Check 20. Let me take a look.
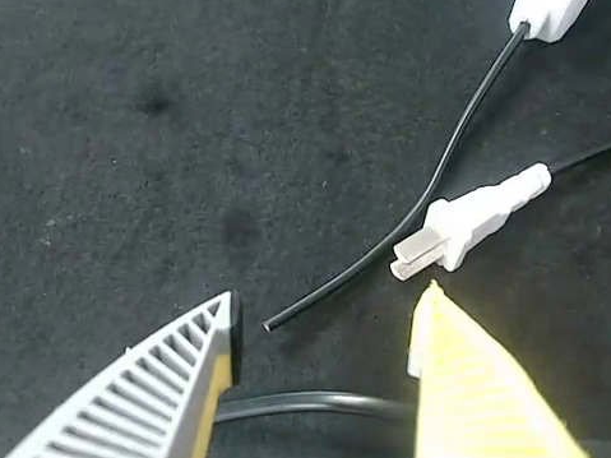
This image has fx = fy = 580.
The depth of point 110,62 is 8.8 inches.
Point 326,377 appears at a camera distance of 6.6 inches.
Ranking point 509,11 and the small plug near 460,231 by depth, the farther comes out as point 509,11.
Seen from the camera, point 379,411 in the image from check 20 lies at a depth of 6.4 inches.
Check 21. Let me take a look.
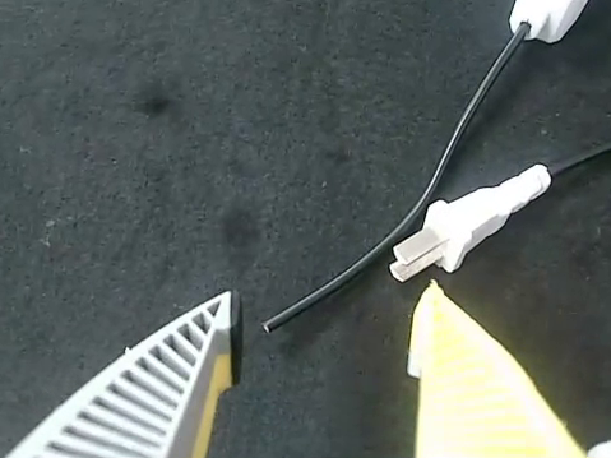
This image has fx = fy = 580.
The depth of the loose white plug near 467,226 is 6.4 inches.
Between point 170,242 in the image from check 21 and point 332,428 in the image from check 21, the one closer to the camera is point 332,428 in the image from check 21.
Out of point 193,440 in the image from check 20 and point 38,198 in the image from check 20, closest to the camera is point 193,440 in the image from check 20.
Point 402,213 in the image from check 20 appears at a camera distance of 7.3 inches.
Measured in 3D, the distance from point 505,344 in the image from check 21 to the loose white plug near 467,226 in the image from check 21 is 1.4 inches.
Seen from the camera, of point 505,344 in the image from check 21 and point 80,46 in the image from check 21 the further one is point 80,46 in the image from check 21.
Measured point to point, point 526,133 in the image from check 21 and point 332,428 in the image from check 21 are 4.3 inches apart.
